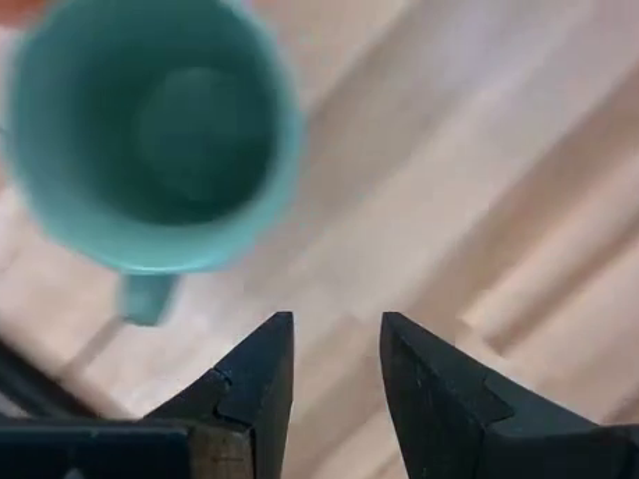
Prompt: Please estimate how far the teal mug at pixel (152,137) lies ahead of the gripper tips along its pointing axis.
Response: 13.2cm

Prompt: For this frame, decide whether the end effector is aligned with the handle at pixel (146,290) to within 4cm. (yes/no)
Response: No

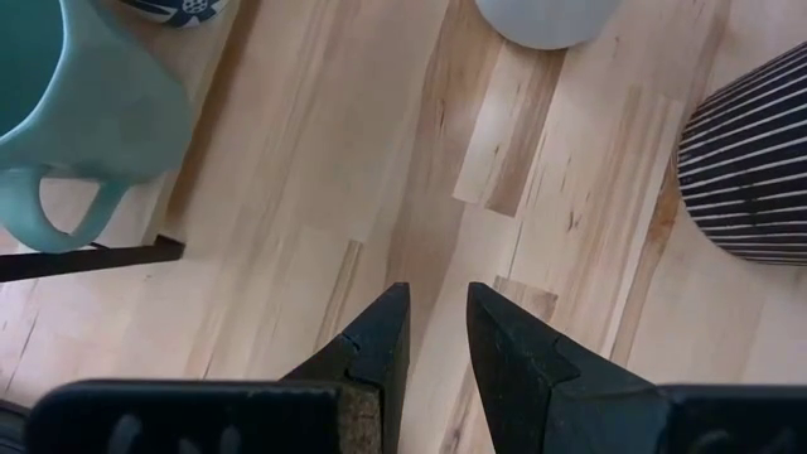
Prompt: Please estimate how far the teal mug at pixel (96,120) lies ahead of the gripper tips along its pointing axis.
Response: 6.5cm

